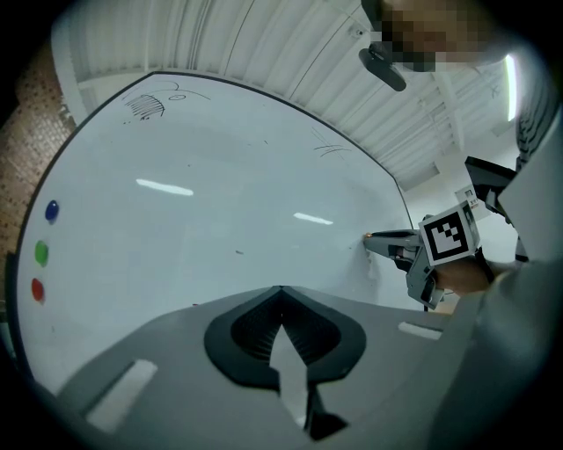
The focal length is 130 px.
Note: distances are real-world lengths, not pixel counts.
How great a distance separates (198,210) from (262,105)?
335mm

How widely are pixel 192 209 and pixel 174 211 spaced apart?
20 mm

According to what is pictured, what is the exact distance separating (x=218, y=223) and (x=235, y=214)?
2.3cm

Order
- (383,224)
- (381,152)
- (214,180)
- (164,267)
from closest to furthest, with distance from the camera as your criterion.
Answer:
1. (164,267)
2. (214,180)
3. (383,224)
4. (381,152)

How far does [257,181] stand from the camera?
7.42 inches

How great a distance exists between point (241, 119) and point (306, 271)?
1.001 ft

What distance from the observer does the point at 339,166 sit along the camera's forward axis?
321 mm

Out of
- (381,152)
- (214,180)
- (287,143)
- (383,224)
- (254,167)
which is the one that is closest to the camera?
(214,180)

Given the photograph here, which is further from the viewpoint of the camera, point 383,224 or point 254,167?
point 383,224

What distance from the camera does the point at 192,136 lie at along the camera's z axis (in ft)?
0.537

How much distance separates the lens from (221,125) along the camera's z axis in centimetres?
19.6

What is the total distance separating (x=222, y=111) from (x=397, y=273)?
59.4 centimetres

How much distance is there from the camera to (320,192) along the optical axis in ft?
0.799

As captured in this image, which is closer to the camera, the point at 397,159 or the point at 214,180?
the point at 214,180

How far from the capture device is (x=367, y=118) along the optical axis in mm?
1343

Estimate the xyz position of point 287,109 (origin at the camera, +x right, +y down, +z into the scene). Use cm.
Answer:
(1.7, -34.7, 32.6)

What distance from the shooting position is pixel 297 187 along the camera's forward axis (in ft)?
0.725

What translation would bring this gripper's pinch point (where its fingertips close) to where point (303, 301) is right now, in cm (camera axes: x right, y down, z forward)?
(0.7, -0.2, -3.0)

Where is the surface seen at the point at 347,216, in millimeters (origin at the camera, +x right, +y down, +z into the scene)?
(138, -16, 260)

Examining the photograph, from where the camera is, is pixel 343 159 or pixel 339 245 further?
pixel 343 159

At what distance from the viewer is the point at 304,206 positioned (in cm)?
21.3

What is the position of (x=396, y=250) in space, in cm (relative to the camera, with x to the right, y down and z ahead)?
(20.0, 4.5, 18.7)

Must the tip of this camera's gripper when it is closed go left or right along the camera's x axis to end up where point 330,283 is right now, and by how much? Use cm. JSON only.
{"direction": "right", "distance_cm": 6.5}

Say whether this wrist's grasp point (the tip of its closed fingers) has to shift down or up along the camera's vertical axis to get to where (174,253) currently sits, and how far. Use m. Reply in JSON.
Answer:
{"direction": "up", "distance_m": 0.023}

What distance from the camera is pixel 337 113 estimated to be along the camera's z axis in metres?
1.351

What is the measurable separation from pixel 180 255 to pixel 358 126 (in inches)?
91.16

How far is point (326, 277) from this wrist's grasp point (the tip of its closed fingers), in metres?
0.099
